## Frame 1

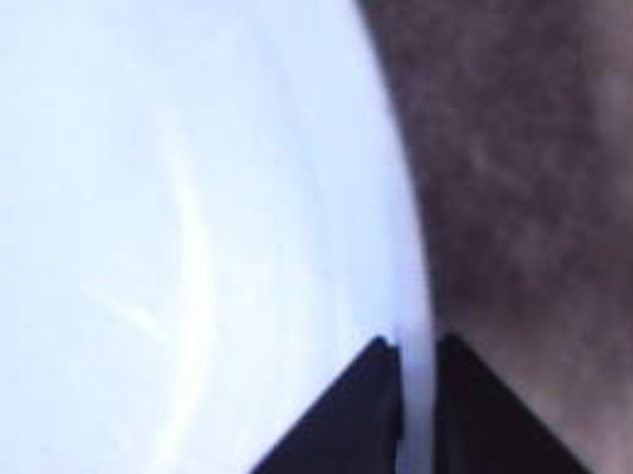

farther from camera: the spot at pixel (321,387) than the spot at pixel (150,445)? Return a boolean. False
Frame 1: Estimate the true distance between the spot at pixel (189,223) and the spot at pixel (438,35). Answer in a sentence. distance from the spot at pixel (189,223) to the spot at pixel (438,35) is roughly 4.5 centimetres
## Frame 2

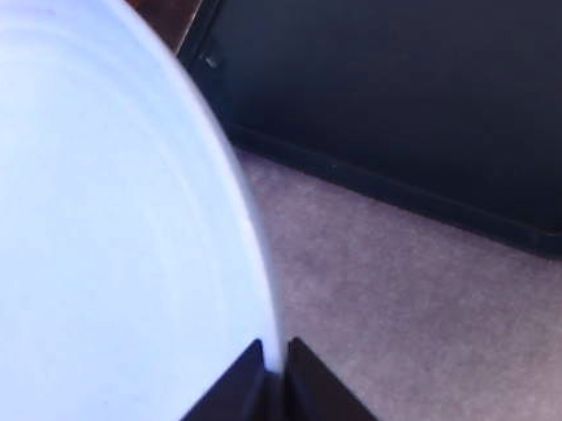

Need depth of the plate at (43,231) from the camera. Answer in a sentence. The range from the camera to the plate at (43,231) is 16.7 centimetres.
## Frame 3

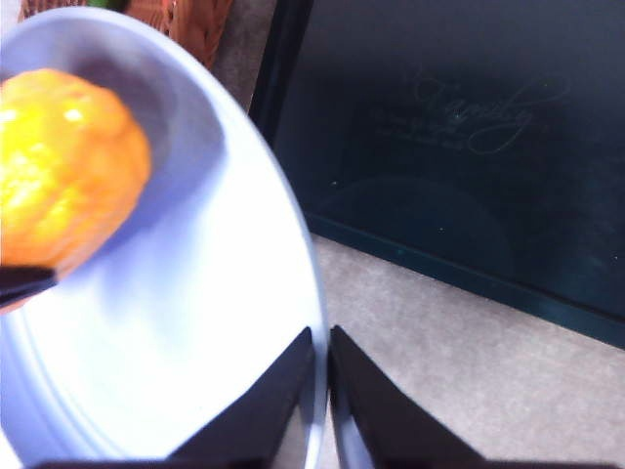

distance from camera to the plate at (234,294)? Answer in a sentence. In camera coordinates, the plate at (234,294) has a depth of 14.2 centimetres.
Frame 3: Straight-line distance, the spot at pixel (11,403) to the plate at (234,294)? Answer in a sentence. From the spot at pixel (11,403) to the plate at (234,294) it is 11.4 centimetres.
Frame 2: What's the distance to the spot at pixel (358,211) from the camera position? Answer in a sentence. The spot at pixel (358,211) lies at roughly 32.2 centimetres from the camera.
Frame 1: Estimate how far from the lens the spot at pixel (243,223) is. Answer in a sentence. Seen from the camera, the spot at pixel (243,223) lies at a depth of 14.5 centimetres.
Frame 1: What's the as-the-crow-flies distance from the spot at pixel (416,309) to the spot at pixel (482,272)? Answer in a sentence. The distance separating the spot at pixel (416,309) and the spot at pixel (482,272) is roughly 2.4 centimetres.
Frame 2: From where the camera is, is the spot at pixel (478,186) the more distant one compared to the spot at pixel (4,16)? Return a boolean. True
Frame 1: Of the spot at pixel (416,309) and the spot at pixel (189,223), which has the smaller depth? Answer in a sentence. Measured from the camera, the closer of the spot at pixel (416,309) and the spot at pixel (189,223) is the spot at pixel (416,309).
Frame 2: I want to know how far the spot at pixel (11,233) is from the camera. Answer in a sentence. The camera is separated from the spot at pixel (11,233) by 17.3 centimetres.
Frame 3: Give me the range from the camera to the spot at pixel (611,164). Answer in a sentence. The distance between the lens and the spot at pixel (611,164) is 18.4 centimetres.
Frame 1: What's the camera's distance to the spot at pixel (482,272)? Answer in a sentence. From the lens, the spot at pixel (482,272) is about 13.0 centimetres away.
